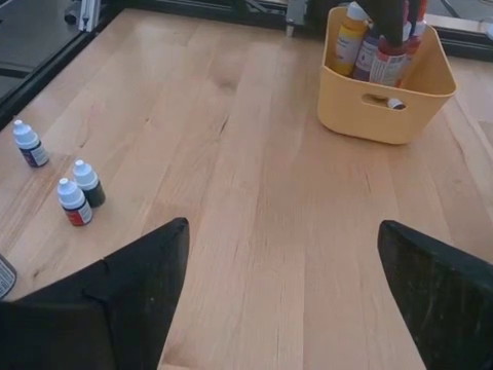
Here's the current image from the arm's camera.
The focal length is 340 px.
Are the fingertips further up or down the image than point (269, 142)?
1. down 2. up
1
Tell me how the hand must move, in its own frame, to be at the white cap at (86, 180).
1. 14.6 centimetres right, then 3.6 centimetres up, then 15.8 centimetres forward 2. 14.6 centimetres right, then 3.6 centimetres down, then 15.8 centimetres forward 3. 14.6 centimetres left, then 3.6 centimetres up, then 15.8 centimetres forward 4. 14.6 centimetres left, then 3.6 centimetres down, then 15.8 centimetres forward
4
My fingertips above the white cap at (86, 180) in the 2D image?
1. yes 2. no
2
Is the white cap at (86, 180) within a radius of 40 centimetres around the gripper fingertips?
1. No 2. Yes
2
